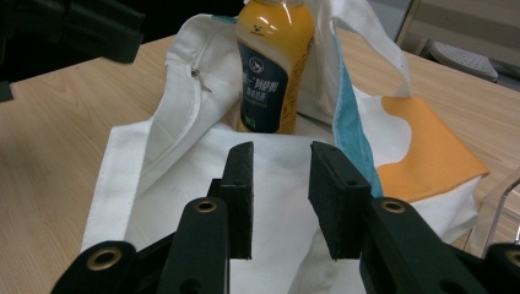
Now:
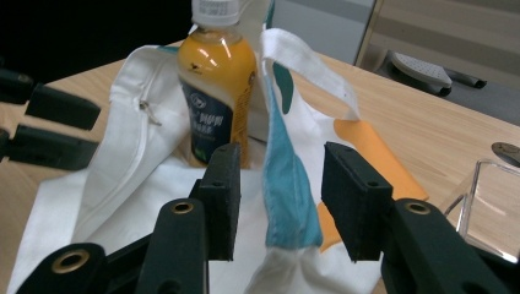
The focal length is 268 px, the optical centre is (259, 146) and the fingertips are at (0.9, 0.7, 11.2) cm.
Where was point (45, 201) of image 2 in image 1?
[116, 145]
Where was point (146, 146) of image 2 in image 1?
[200, 107]
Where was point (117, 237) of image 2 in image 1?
[170, 194]
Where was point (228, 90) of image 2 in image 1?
[287, 54]
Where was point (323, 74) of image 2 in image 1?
[383, 41]
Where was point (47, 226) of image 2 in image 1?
[118, 168]
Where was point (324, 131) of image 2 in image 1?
[370, 109]
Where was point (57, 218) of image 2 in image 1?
[125, 163]
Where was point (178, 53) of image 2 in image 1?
[239, 15]
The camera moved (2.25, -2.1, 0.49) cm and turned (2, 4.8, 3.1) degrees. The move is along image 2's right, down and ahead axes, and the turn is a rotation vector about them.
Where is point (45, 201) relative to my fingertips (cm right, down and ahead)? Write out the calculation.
In image 1: (116, 145)
Lens distortion: small
With the camera's turn undone = (116, 145) rotated by (-2, -4.8, -3.1) degrees = (86, 163)
Disparity in x = 86 - 45 = 41 px
Pixels from centre = 86 - 259 = -173 px
Depth = (focal length * move right - pixels from centre * move ahead) / disparity = (268 * 2.25 - (-173) * 0.49) / 41 = (603 - (-84.77)) / 41 = 687.77 / 41 = 16.8 cm
Right of the camera ~ -13.6 cm
Down from the camera ~ 3.5 cm
From the fingertips = (right, down, depth) - fingertips = (-13.6, 3.5, 16.8) - (0.9, 0.7, 11.2) = (-14.5, 2.8, 5.6) cm
Between the fingers? no
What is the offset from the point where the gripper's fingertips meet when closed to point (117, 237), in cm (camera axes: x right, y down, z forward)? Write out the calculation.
In image 1: (170, 194)
Lens distortion: small
With the camera's turn undone = (170, 194) rotated by (-2, -4.8, -3.1) degrees = (147, 211)
Disparity in x = 147 - 117 = 30 px
Pixels from centre = 147 - 259 = -112 px
Depth = (focal length * move right - pixels from centre * move ahead) / disparity = (268 * 2.25 - (-112) * 0.49) / 30 = (603 - (-54.88)) / 30 = 657.88 / 30 = 21.9 cm
Right of the camera ~ -11.8 cm
Down from the camera ~ 7.5 cm
From the fingertips = (right, down, depth) - fingertips = (-11.8, 7.5, 21.9) - (0.9, 0.7, 11.2) = (-12.7, 6.8, 10.7) cm
Between the fingers? no
